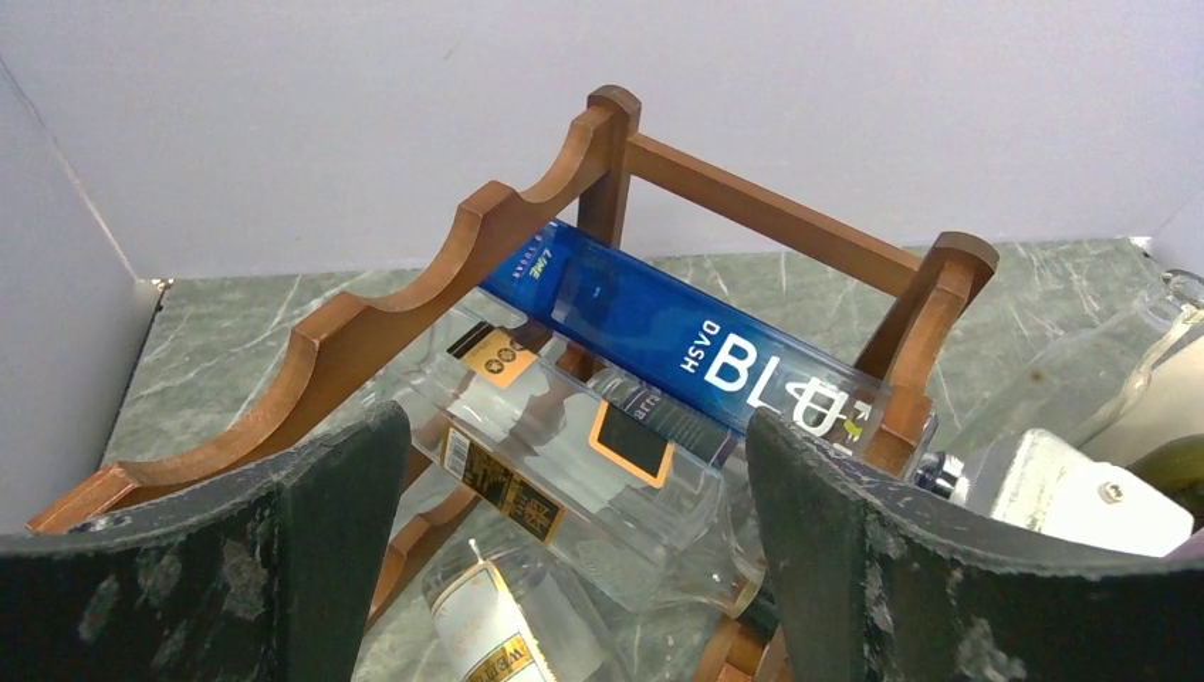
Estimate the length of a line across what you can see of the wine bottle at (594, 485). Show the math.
Real span ~ 7.4 cm
Edges: (549, 549), (638, 424)
Span in the image = sqrt((638 - 549)**2 + (549 - 424)**2) = 153 px
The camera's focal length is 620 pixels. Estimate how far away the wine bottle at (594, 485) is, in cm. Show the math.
Distance from the camera = focal length * real span / span in the image = 620 * 7.4 / 153 = 30.0 cm
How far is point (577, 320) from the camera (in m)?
0.35
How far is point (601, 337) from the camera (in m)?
0.35
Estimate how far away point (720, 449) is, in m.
0.31
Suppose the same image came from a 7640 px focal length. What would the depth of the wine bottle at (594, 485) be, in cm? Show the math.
Distance from the camera = focal length * real span / span in the image = 7640 * 7.4 / 153 = 369.5 cm
